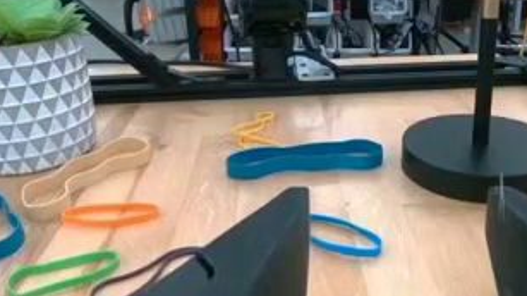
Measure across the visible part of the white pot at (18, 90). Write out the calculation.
Physical span ≈ 12.1 cm
Opposite edges: (10, 47), (24, 172)
Span in the image = √((24 - 10)² + (172 - 47)²) = 126 px
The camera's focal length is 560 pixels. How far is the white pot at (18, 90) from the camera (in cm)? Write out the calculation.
Distance = focal length · physical span / span in the image = 560 · 12.1 / 126 = 53.8 cm
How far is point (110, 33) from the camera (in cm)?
69.8
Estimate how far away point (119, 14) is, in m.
4.669
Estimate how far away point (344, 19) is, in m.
2.401
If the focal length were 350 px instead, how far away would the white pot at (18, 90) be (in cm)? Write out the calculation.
Distance = focal length · physical span / span in the image = 350 · 12.1 / 126 = 33.6 cm
